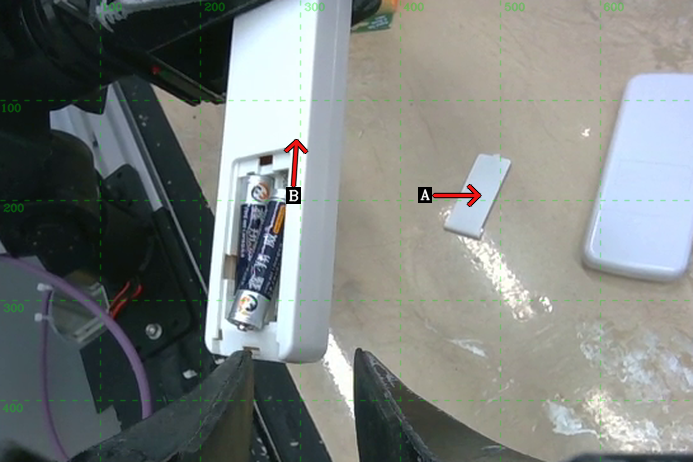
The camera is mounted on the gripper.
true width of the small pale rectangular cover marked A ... 24mm
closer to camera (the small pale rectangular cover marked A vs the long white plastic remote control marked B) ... the long white plastic remote control
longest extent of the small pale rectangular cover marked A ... 64mm
